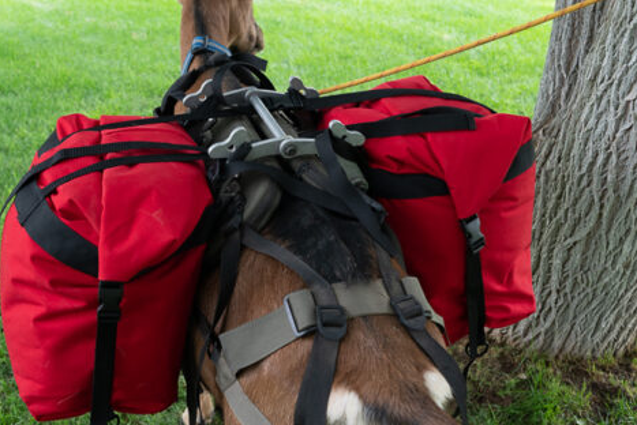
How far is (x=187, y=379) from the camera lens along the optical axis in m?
2.06

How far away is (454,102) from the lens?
2191 mm

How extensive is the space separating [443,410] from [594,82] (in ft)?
5.42

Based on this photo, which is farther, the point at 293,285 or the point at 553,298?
the point at 553,298

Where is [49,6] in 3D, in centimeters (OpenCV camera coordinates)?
(-365, -281, 929)

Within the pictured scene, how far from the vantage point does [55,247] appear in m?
1.66

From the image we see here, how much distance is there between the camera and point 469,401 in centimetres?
300

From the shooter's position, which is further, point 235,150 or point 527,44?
point 527,44

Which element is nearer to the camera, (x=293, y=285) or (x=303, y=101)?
(x=293, y=285)

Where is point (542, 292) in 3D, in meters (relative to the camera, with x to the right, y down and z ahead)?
(0.94, 0.34, 3.12)

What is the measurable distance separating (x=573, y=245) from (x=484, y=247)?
1037 millimetres

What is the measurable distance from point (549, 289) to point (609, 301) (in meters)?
0.23

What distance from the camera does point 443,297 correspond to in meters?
2.13

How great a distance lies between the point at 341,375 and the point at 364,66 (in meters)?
5.41

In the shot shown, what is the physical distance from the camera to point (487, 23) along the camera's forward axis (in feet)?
27.7

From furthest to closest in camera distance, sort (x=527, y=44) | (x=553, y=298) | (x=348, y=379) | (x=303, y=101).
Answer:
(x=527, y=44) > (x=553, y=298) > (x=303, y=101) > (x=348, y=379)

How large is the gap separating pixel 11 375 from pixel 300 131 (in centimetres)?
176

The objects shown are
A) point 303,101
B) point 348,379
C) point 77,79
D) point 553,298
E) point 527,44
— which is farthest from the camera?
point 527,44

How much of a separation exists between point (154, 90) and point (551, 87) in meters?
3.89

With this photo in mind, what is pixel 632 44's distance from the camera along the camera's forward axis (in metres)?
2.62

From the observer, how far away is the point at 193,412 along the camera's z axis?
2.02 metres

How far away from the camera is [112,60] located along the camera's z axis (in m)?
6.96

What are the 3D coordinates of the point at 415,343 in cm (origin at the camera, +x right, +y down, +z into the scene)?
(23, 31, 172)
